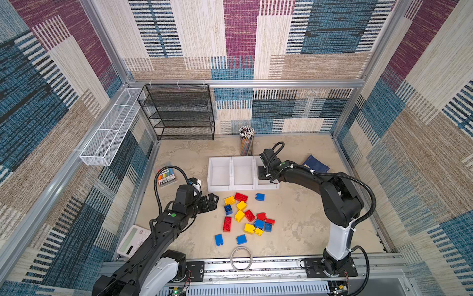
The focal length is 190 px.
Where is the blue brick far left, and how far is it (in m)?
(219, 239), 0.818 m
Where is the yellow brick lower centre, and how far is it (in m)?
(240, 215), 0.871 m
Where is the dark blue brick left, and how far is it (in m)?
(228, 209), 0.875 m
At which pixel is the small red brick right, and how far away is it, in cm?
(269, 220), 87.5 cm
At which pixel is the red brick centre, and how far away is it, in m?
(248, 214), 0.884 m
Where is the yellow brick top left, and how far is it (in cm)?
(230, 201), 93.2 cm
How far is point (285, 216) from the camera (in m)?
0.89
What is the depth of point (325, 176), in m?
0.56
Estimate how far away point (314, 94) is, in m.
1.05
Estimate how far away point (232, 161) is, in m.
1.01
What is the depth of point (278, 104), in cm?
110.0
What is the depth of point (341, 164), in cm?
109.0
